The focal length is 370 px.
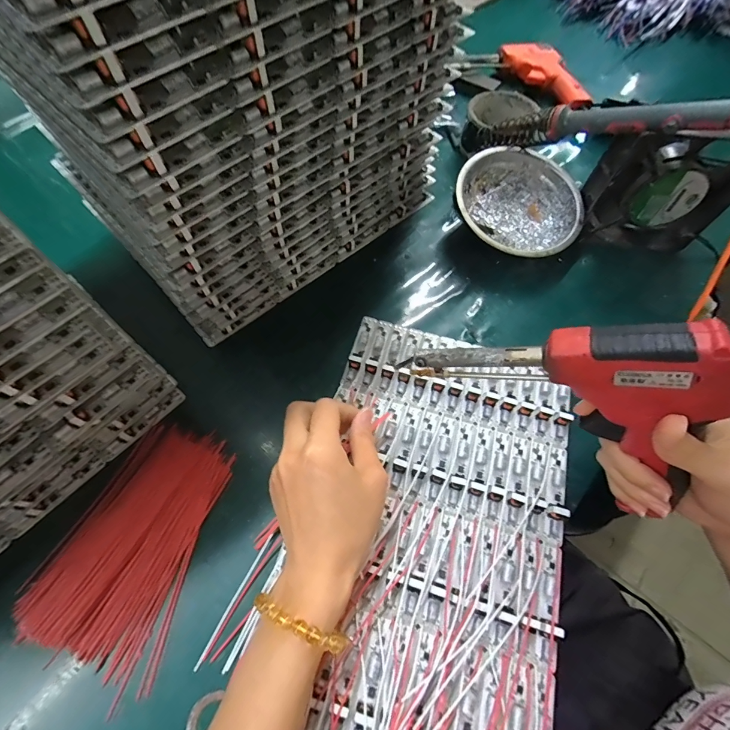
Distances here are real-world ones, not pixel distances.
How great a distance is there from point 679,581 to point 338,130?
0.609 meters

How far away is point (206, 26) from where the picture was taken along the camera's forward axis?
0.192 metres

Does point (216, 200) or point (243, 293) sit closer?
point (216, 200)

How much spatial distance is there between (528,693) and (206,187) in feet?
1.247

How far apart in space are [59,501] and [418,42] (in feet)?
1.462

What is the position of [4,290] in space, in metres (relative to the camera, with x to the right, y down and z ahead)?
(-0.168, -0.035, 0.174)

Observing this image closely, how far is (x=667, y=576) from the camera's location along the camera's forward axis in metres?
0.451

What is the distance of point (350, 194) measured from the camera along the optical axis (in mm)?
340

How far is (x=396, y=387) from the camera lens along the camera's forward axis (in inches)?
12.86

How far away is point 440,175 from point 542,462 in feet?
1.185

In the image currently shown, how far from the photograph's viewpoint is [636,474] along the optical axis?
23.9 centimetres

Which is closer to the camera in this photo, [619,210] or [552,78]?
[619,210]

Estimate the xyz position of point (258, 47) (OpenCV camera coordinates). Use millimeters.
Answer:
(-58, -171, 201)

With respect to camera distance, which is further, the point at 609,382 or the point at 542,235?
the point at 542,235

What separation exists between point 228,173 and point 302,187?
0.230 ft

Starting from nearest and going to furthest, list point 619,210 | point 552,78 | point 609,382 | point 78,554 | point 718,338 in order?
point 718,338, point 609,382, point 78,554, point 619,210, point 552,78

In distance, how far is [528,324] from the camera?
365 millimetres

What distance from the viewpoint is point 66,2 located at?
0.142 m

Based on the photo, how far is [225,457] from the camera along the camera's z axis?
0.303 m

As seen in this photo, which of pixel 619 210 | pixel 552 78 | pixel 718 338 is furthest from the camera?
pixel 552 78

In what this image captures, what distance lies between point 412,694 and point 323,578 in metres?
0.105

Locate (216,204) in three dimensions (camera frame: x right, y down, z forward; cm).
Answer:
(-10.1, -10.9, 25.4)

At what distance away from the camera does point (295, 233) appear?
0.331 metres
